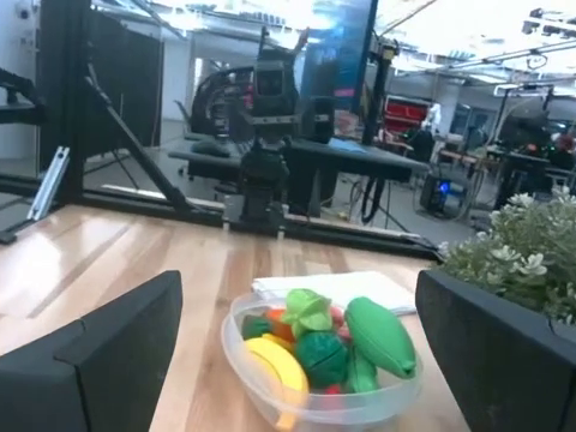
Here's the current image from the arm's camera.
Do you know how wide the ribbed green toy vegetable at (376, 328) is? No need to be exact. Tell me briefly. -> 48 mm wide.
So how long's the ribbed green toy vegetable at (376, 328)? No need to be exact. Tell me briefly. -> Probably 82 mm.
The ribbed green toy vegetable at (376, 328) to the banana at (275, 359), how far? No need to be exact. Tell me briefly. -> Best guess: 99 mm.
